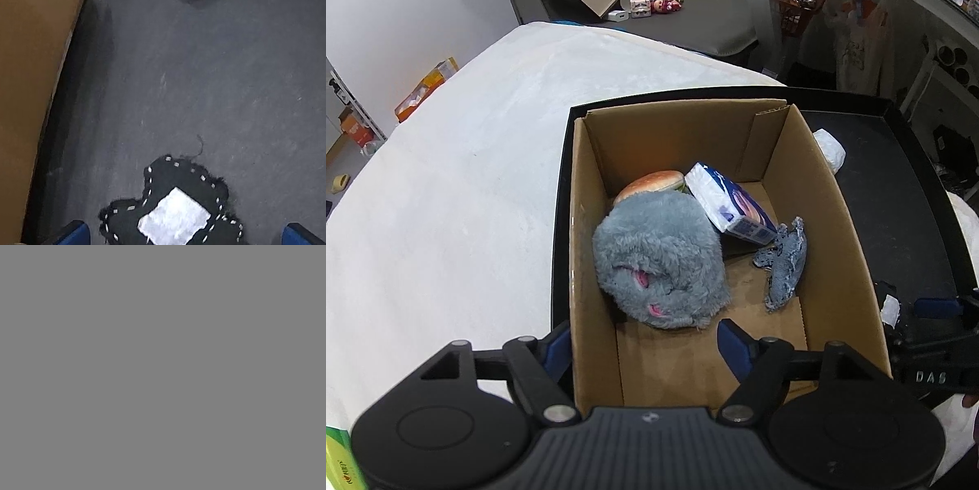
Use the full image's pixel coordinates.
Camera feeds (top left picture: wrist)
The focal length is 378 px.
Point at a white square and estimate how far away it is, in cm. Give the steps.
Pixel: (175, 232)
Edges: (154, 244), (192, 199)
Span in pixels = sqrt((192 - 154)**2 + (244 - 199)**2) = 59 px
Real span ~ 2.5 cm
Depth = focal length * real span / span in pixels = 378 * 2.5 / 59 = 16.0 cm
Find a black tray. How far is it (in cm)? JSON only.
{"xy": [301, 86], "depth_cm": 18.9}
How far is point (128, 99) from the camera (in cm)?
20.2
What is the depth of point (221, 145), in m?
0.184
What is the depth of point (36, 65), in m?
0.171
